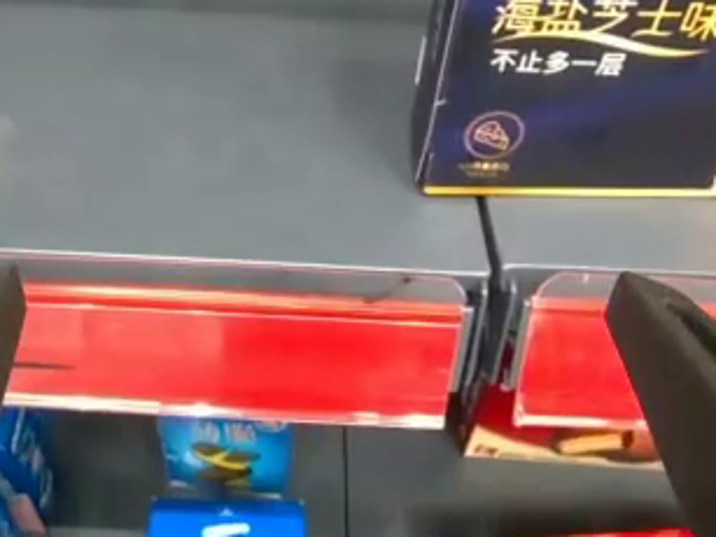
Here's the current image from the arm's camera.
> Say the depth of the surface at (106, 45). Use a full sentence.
The z-distance from the camera to the surface at (106, 45) is 0.298 meters.
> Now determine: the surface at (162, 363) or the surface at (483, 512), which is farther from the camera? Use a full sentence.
Looking at the surface at (162, 363) and the surface at (483, 512), the one further back is the surface at (483, 512).
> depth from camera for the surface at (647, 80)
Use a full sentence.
The surface at (647, 80) lies at roughly 0.233 meters from the camera.
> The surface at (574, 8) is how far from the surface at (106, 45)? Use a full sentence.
Between the surface at (106, 45) and the surface at (574, 8), the distance is 0.178 meters.
